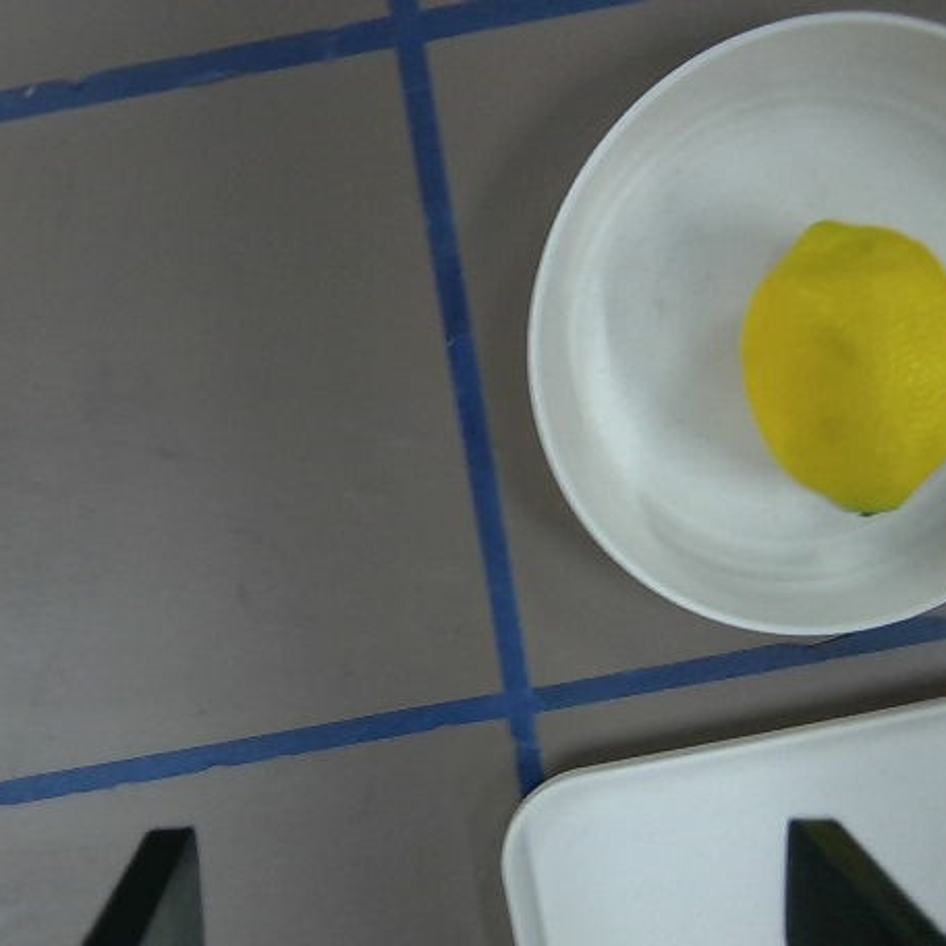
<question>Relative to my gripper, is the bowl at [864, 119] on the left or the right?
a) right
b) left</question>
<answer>a) right</answer>
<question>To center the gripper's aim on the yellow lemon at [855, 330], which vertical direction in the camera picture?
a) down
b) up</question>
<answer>b) up</answer>
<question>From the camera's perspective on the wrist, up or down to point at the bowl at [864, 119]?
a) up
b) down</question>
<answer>a) up</answer>
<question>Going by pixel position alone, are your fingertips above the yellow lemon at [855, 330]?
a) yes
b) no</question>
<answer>b) no</answer>
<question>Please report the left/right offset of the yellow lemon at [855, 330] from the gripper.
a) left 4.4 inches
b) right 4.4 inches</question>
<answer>b) right 4.4 inches</answer>
